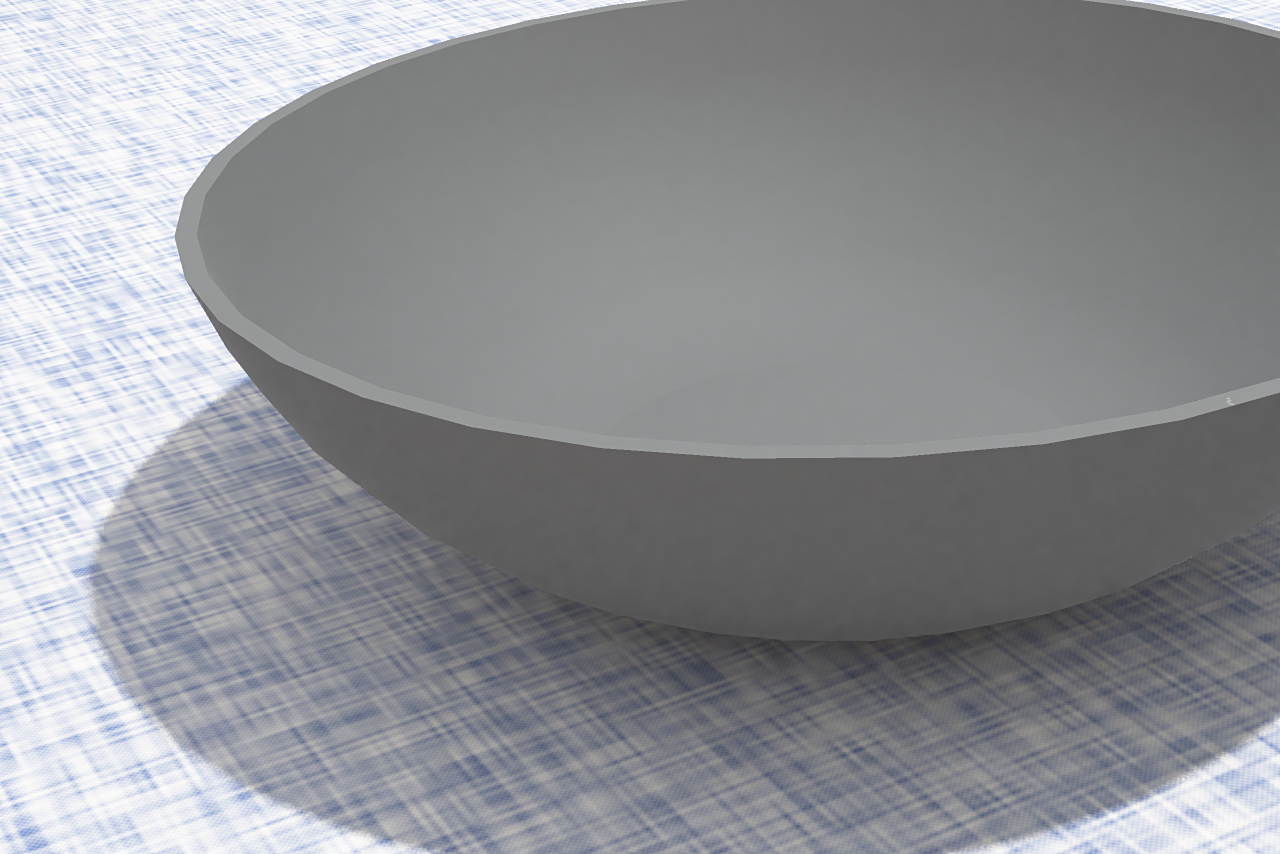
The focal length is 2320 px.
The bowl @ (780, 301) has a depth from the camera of 39 cm.
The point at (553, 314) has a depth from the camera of 38 cm.
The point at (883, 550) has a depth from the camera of 26 cm.
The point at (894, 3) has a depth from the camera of 40 cm.
